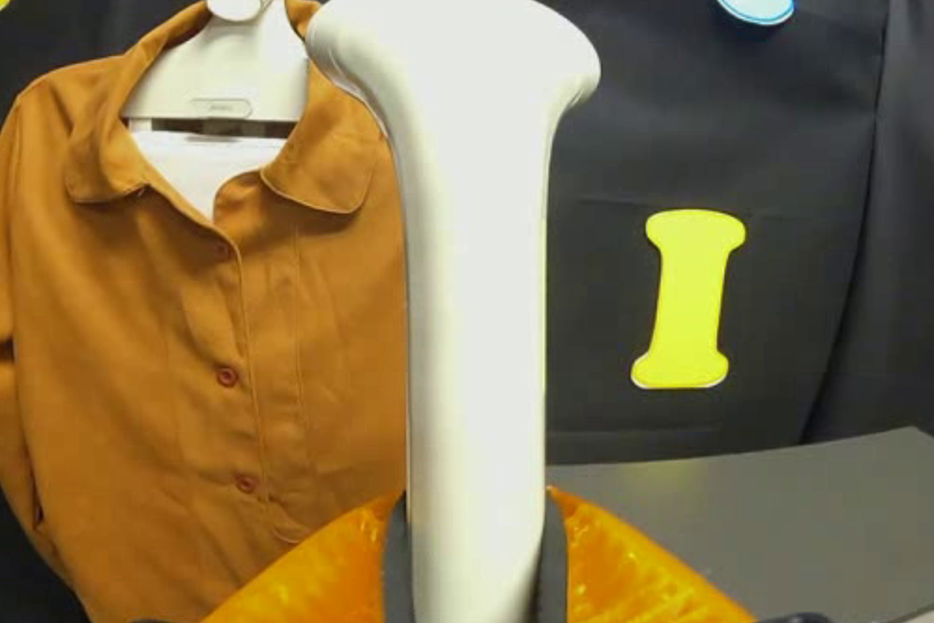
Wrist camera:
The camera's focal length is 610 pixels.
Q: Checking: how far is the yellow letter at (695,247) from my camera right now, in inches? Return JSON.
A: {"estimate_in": 34.0}
